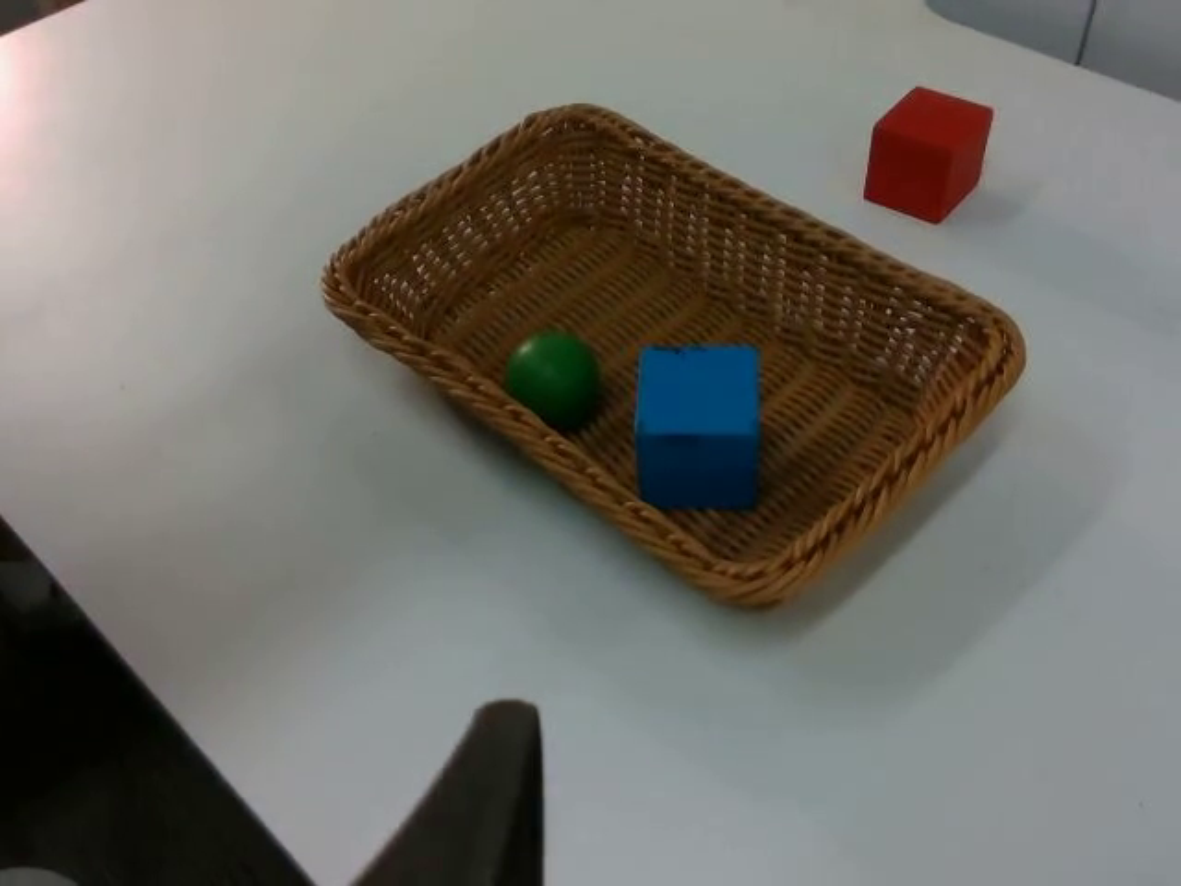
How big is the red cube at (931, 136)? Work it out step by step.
Actual span ≈ 6.7 cm
Endpoints: (908, 212), (945, 94)
Span in the image = √((945 - 908)² + (212 - 94)²) = 124 px
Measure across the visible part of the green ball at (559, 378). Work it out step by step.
Actual span ≈ 4.4 cm
Endpoints: (520, 347), (595, 406)
Span in the image = √((595 - 520)² + (406 - 347)²) = 95 px
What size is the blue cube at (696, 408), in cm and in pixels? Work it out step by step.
Actual span ≈ 6.8 cm
Endpoints: (696, 346), (696, 506)
Span in the image = 506 - 346 = 160 px
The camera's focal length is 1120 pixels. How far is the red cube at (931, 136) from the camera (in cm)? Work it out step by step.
Distance from the camera = focal length × actual span / span in the image = 1120 × 6.7 / 124 = 60.5 cm
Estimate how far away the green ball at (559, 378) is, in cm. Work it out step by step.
Distance from the camera = focal length × actual span / span in the image = 1120 × 4.4 / 95 = 51.9 cm
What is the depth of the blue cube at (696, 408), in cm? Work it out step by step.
Distance from the camera = focal length × actual span / span in the image = 1120 × 6.8 / 160 = 47.6 cm
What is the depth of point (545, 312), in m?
0.581
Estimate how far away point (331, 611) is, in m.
0.477
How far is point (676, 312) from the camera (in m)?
0.575
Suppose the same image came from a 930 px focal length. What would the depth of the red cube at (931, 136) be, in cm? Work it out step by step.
Distance from the camera = focal length × actual span / span in the image = 930 × 6.7 / 124 = 50.2 cm
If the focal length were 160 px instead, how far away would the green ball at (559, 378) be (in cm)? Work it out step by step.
Distance from the camera = focal length × actual span / span in the image = 160 × 4.4 / 95 = 7.4 cm
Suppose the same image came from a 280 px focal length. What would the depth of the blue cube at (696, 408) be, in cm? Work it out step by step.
Distance from the camera = focal length × actual span / span in the image = 280 × 6.8 / 160 = 11.9 cm
